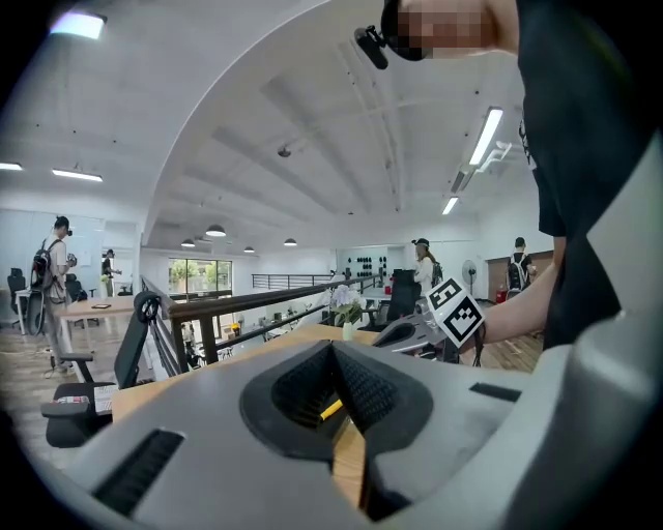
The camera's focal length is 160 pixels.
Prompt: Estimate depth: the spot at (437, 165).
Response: Approximately 2.82 m.

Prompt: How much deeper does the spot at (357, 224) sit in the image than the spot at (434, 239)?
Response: Approximately 1.01 m.

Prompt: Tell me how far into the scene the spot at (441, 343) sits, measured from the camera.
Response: Approximately 0.20 m.

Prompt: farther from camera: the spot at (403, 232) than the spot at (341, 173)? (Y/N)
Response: Y.

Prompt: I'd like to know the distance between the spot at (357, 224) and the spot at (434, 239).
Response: Approximately 2.79 m.

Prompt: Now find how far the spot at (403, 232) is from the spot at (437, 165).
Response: Approximately 2.61 m.

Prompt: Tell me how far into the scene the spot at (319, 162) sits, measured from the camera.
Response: Approximately 3.28 m.

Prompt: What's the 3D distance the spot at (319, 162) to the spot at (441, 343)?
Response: Approximately 4.00 m.

